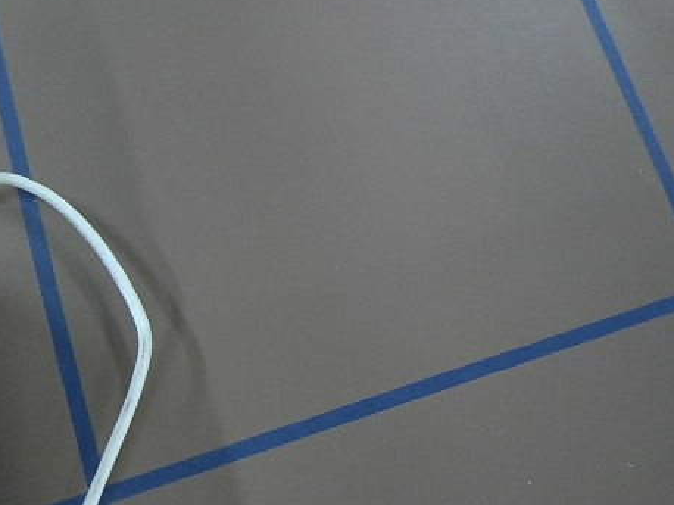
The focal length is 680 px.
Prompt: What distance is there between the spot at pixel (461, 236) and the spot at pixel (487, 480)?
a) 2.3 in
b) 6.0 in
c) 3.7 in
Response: b) 6.0 in

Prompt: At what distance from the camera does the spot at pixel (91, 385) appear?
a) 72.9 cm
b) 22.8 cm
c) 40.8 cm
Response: c) 40.8 cm

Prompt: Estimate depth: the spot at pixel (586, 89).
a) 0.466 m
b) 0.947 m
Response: a) 0.466 m

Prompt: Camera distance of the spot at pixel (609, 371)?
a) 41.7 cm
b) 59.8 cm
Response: a) 41.7 cm

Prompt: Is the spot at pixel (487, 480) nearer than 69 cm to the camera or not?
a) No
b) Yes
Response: b) Yes

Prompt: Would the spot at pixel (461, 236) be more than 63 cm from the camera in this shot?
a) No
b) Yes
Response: a) No

